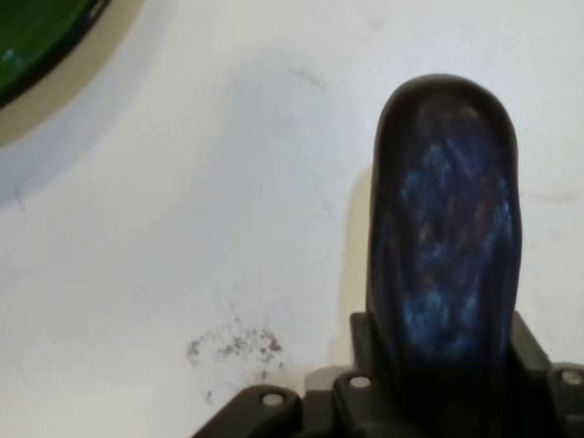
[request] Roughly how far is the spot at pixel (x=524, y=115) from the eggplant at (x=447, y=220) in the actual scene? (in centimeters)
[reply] 13.5 cm
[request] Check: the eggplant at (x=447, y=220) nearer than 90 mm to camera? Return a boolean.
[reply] false
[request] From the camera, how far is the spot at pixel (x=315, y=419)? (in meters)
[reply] 0.140 m
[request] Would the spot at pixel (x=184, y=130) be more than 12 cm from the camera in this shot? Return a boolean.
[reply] true
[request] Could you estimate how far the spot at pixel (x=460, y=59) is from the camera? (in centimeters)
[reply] 28.4 cm
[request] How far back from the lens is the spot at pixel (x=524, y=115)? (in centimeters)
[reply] 28.2 cm
